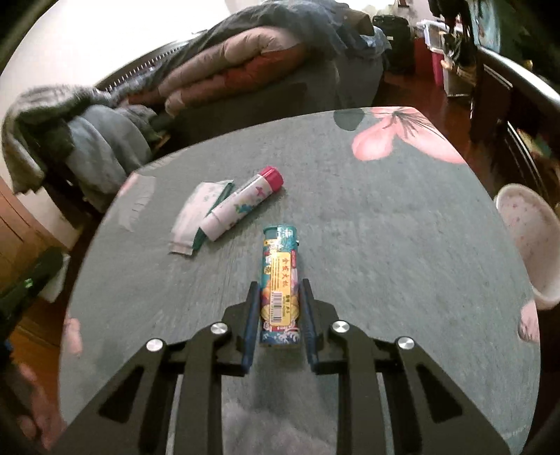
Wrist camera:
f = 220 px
Less than 200 mm between the lens and pixel (x=415, y=285)? (yes/no) Yes
What is the distance between the camera and pixel (x=396, y=79), in mm? Leave out the unit. 1551
What depth would a depth sensor at the camera report for pixel (x=257, y=169), in mm? Leave out the unit. 235
Estimate how far pixel (x=396, y=79) lies from pixel (x=257, y=169) in the physical scene. (in mm) Leave out the unit. 2332
Length of the straight line joining pixel (x=317, y=134) and pixel (x=415, y=285), in mm? Leave out the unit. 210
Let me know the depth of pixel (x=350, y=224). (in mm) Leave out the unit. 159
Checking: how far is pixel (x=350, y=224) from pixel (x=302, y=252), in mm? Leave out the unit. 43
Which object has the greater depth, pixel (x=237, y=91) or pixel (x=302, y=252)? pixel (x=237, y=91)
